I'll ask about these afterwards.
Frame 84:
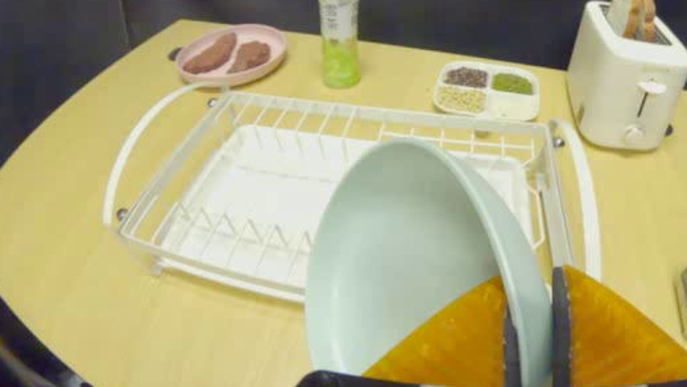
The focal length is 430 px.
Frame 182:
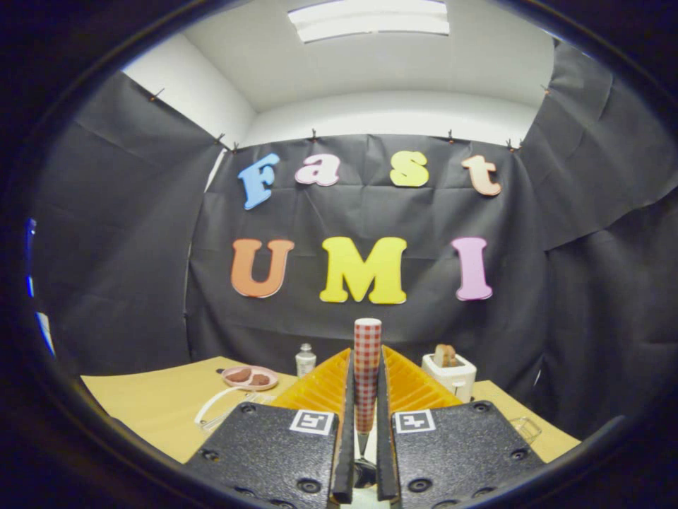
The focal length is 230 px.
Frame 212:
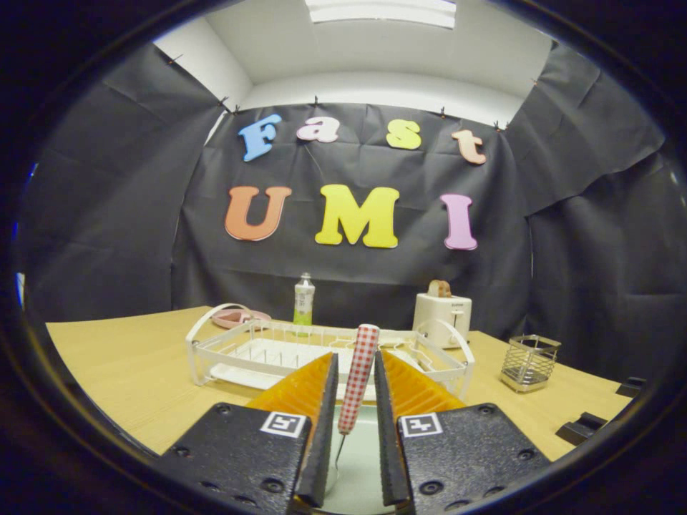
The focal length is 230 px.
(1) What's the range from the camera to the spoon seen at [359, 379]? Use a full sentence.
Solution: In camera coordinates, the spoon seen at [359, 379] has a depth of 12.9 cm.
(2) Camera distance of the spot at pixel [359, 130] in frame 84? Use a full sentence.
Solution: The camera depth at the spot at pixel [359, 130] in frame 84 is 53.9 cm.
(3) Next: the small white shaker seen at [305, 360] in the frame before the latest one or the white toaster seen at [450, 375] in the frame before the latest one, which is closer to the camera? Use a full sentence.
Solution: Between the small white shaker seen at [305, 360] in the frame before the latest one and the white toaster seen at [450, 375] in the frame before the latest one, the lens is nearest to the white toaster.
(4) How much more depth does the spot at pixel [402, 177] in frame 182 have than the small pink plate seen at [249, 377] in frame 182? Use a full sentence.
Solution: The offset in depth of the spot at pixel [402, 177] in frame 182 relative to the small pink plate seen at [249, 377] in frame 182 is 37.0 cm.
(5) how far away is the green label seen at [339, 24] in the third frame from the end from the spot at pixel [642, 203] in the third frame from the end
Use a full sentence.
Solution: The straight-line distance between the spot at pixel [642, 203] in the third frame from the end and the green label seen at [339, 24] in the third frame from the end is 48.6 cm.
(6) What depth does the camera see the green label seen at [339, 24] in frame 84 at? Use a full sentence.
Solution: The camera is separated from the green label seen at [339, 24] in frame 84 by 55.7 cm.
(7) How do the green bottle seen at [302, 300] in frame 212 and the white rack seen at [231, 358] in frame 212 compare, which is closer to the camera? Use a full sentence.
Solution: Looking at the green bottle seen at [302, 300] in frame 212 and the white rack seen at [231, 358] in frame 212, what sits nearer the lens is the white rack.
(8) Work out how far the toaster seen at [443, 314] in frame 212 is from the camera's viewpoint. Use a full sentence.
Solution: The toaster seen at [443, 314] in frame 212 sits 54.9 cm from the camera.
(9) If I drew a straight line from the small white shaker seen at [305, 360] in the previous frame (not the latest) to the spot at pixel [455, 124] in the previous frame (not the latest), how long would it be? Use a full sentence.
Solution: The segment joining the small white shaker seen at [305, 360] in the previous frame (not the latest) and the spot at pixel [455, 124] in the previous frame (not the latest) has a length of 162.3 cm.
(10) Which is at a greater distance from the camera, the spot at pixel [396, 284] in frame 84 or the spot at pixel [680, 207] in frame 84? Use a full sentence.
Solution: Of the spot at pixel [396, 284] in frame 84 and the spot at pixel [680, 207] in frame 84, the one sitting further away is the spot at pixel [680, 207] in frame 84.
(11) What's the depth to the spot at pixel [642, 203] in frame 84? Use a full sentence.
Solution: The camera depth at the spot at pixel [642, 203] in frame 84 is 41.1 cm.
